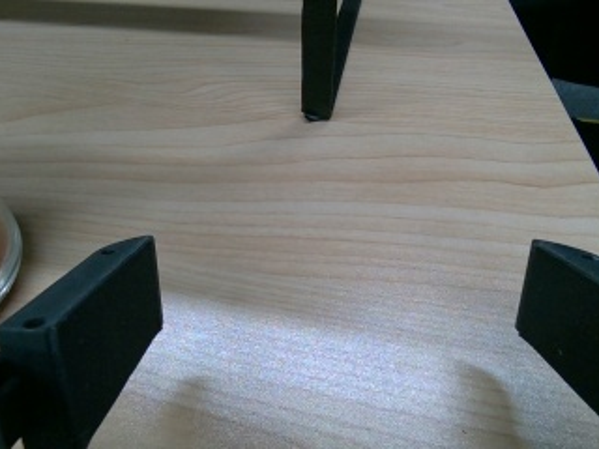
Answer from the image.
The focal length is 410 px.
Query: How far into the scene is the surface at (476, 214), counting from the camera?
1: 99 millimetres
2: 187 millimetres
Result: 2
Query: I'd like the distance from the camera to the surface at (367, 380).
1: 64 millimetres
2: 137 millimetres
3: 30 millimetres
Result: 2
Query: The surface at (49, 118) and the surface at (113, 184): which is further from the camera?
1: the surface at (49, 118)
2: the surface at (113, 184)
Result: 1
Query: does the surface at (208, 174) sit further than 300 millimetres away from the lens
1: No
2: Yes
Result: 1
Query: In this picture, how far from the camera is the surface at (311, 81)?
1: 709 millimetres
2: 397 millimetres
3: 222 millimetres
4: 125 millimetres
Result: 3
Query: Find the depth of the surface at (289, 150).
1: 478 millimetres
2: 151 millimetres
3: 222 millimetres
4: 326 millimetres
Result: 3
